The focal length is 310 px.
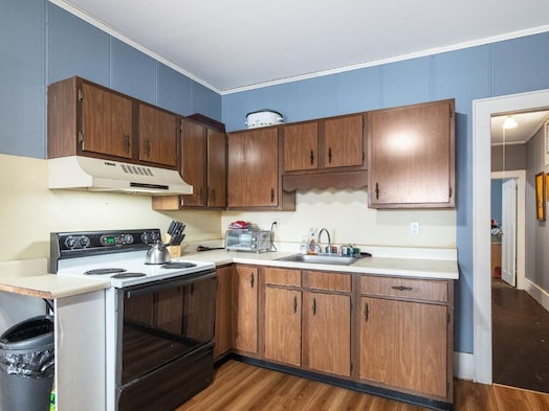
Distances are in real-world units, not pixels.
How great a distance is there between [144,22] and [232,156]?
1.30 meters

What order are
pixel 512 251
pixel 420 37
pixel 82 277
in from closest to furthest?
1. pixel 82 277
2. pixel 420 37
3. pixel 512 251

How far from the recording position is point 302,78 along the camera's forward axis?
124 inches

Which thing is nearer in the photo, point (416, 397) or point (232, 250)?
point (416, 397)

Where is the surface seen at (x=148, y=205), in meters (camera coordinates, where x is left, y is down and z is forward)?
(1.09, 0.00, 2.79)

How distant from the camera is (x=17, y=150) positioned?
78.2 inches

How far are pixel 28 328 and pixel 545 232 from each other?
217 inches

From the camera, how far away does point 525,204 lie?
4.51 metres

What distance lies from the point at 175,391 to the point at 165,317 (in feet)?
1.71

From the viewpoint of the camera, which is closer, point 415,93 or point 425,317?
point 425,317

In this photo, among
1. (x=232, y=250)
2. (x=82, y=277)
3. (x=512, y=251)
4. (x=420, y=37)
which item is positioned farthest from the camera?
(x=512, y=251)

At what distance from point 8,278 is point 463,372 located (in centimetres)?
317

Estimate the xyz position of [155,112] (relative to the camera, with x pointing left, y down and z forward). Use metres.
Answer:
(0.93, -0.74, 2.54)

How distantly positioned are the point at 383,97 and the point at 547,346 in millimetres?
2834

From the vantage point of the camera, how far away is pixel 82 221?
2.29m

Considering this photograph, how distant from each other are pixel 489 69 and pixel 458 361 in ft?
7.64

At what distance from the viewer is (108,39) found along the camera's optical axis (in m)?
2.47

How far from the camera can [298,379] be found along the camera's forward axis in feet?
7.94

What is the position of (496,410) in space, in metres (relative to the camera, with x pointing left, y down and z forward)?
(-1.45, 1.35, 1.92)

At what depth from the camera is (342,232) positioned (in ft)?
9.52

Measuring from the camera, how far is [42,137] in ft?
6.91

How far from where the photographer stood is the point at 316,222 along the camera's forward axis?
3.04 metres
